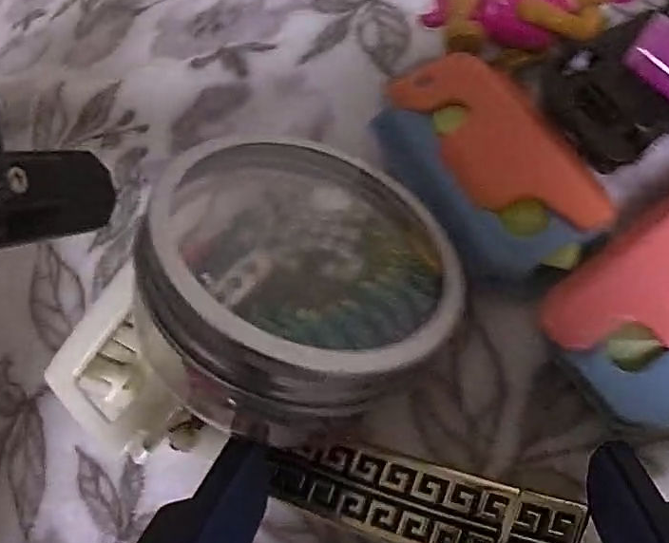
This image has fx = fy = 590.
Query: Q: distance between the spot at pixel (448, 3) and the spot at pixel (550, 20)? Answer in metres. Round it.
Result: 0.03
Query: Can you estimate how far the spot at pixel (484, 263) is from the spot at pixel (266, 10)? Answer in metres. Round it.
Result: 0.16
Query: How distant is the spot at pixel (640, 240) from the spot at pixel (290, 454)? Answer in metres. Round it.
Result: 0.09
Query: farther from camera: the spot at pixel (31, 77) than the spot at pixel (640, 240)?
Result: yes
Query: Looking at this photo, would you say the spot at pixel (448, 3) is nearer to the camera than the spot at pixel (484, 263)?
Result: no
